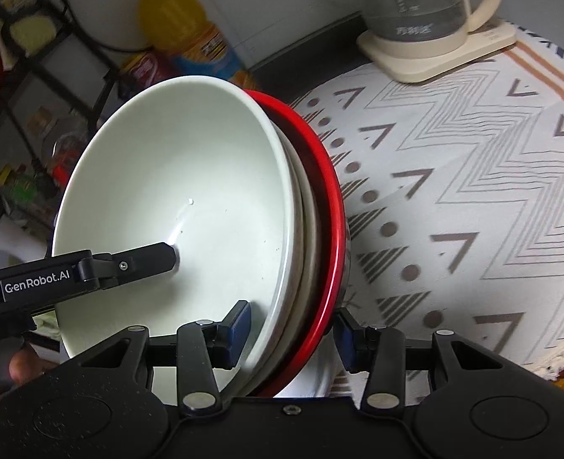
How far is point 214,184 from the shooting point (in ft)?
0.522

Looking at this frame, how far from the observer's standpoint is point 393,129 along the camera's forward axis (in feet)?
1.076

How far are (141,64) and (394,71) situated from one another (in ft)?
1.098

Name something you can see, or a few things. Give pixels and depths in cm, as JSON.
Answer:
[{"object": "patterned cloth", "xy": [471, 193], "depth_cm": 25.2}]

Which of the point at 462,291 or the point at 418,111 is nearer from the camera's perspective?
the point at 462,291

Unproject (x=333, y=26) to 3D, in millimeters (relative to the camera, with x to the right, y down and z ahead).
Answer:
(81, -331, 426)

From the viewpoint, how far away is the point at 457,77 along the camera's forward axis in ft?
1.035

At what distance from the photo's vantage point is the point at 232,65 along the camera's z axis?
0.376 meters

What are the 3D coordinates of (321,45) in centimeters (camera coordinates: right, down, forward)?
(6.1, -29.3, 43.5)

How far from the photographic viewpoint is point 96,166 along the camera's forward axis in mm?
142

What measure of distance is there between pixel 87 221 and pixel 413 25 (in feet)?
1.233

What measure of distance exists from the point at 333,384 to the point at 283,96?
1.273 ft

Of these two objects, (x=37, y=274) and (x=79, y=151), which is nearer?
(x=37, y=274)

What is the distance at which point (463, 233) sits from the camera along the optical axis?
0.790 feet

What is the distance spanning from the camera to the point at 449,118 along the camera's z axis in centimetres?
29.9

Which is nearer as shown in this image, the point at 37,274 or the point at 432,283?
the point at 37,274

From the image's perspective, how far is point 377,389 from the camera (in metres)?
0.059

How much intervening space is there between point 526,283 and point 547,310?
3.1cm
